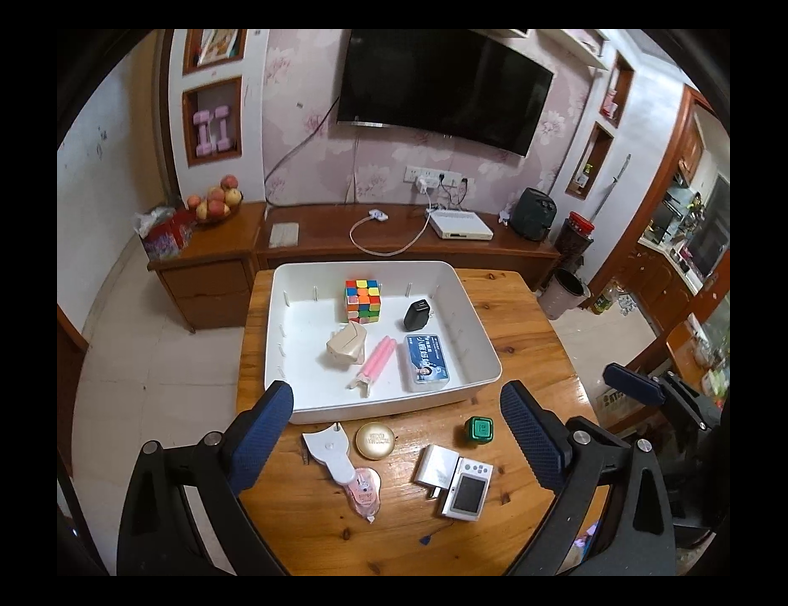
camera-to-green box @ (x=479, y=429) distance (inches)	12.4
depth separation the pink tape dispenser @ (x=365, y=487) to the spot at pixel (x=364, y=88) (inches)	20.3
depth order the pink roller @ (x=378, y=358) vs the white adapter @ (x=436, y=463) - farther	pink roller
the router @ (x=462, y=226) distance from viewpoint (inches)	48.6
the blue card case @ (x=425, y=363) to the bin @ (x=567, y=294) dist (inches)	55.0
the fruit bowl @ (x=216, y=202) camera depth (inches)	30.3
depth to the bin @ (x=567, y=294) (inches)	52.0
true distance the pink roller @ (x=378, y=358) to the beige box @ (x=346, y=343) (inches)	2.2
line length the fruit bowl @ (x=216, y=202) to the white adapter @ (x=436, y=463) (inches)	42.6
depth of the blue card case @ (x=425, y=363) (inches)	14.8
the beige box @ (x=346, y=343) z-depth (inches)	13.9
